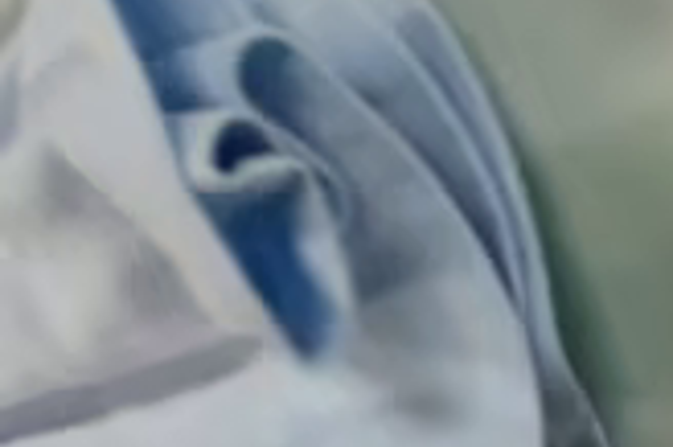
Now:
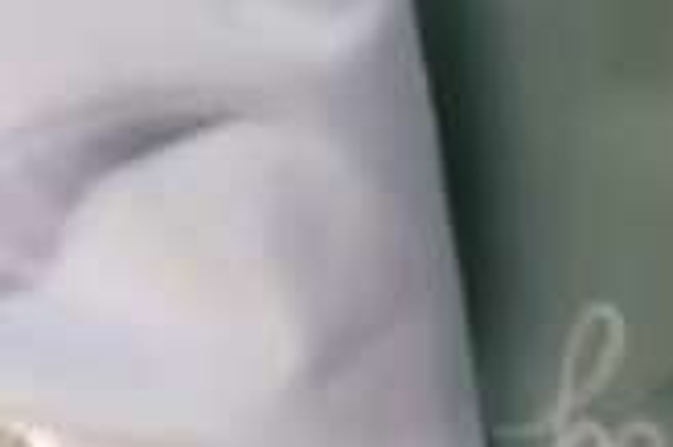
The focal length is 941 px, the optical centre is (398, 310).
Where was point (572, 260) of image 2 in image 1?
out of view
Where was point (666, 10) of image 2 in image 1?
out of view
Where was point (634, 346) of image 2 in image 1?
out of view
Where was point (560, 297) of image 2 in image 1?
out of view
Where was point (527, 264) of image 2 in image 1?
out of view
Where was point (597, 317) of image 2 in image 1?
out of view
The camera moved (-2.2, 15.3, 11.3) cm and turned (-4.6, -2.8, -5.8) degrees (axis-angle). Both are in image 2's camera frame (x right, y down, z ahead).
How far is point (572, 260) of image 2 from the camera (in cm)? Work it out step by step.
Match in image 1: out of view, so can't triangulate
Estimated depth ≈ 15.5 cm
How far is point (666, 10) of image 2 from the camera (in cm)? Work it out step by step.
Match in image 1: out of view, so can't triangulate
Estimated depth ≈ 12.7 cm
